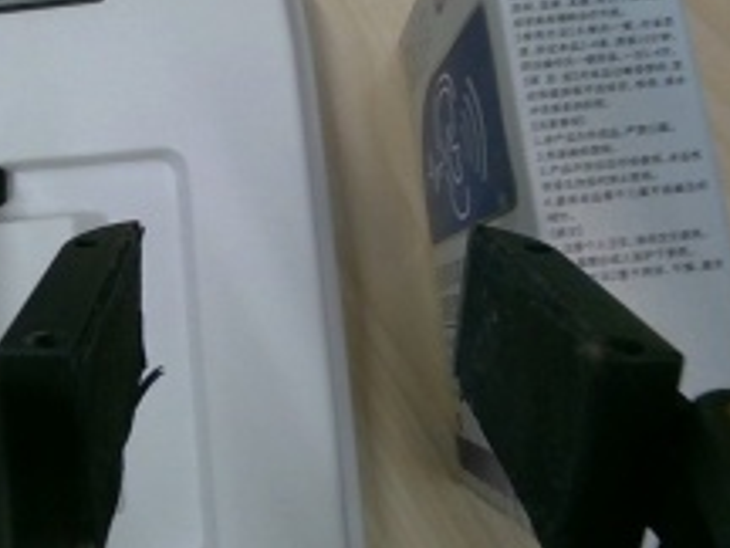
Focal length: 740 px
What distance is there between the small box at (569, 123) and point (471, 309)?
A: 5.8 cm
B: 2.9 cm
A
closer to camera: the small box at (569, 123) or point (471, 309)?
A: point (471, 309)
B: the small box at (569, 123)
A
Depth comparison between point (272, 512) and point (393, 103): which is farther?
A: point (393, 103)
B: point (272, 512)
A
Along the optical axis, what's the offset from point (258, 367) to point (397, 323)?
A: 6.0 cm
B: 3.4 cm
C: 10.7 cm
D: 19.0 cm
B
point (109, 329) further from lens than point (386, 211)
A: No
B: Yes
A
